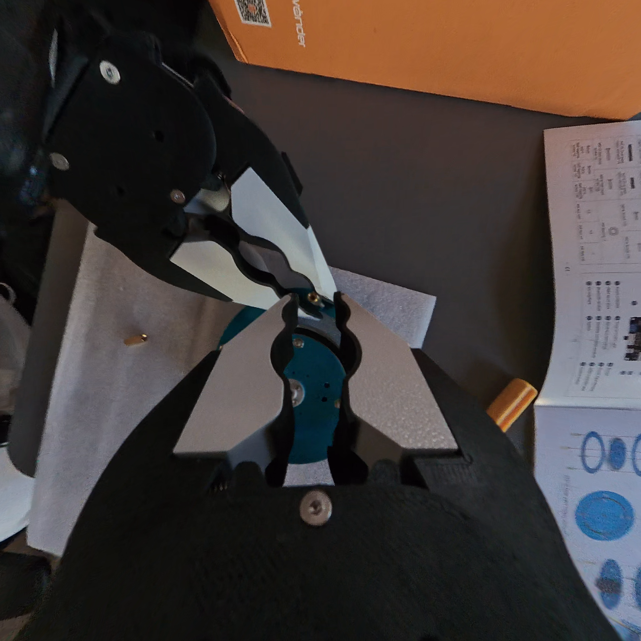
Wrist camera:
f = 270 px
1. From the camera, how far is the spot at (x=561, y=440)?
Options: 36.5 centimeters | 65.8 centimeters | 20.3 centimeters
20.3 centimeters
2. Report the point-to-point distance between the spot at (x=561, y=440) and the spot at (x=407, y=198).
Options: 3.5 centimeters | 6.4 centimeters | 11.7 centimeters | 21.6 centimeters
21.6 centimeters
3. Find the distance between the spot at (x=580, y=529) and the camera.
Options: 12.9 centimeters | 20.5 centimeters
20.5 centimeters
